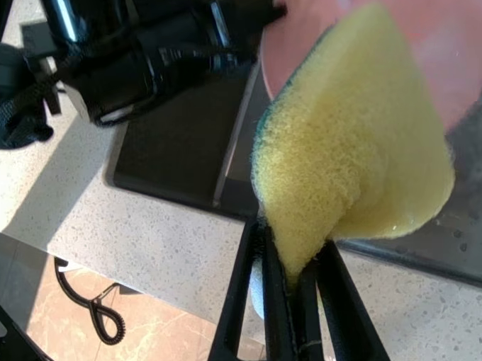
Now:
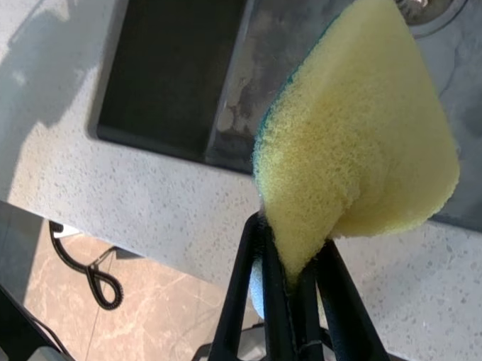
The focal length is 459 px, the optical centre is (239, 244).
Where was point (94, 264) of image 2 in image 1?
[97, 298]
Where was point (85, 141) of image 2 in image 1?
[102, 188]
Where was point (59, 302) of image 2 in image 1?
[60, 336]
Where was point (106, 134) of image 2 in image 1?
[123, 182]
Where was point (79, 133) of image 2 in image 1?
[97, 180]
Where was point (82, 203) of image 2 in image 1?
[98, 246]
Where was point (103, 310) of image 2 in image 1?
[104, 345]
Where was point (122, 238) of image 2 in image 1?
[135, 280]
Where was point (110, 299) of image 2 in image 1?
[111, 334]
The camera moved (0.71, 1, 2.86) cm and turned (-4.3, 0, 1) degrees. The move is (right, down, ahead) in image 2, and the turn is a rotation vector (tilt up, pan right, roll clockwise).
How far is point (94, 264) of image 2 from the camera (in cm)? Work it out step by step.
In image 1: (97, 298)
Lens distortion: small
With the camera's turn undone = (97, 298) rotated by (4.3, 0, -1) degrees = (99, 266)
Shift in x = 99 - 94 = 5 px, too small to triangulate
Estimated depth ≈ 168.6 cm
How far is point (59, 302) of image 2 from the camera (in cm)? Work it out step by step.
In image 1: (60, 336)
Lens distortion: small
With the camera's turn undone = (60, 336) rotated by (4.3, 0, -1) degrees = (64, 304)
Shift in x = 64 - 59 = 5 px, too small to triangulate
Estimated depth ≈ 177.4 cm
